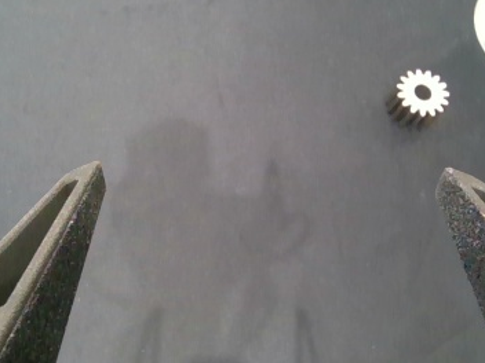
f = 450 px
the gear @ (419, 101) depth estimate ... 35.7 cm.
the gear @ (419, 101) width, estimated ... 4.0 cm.
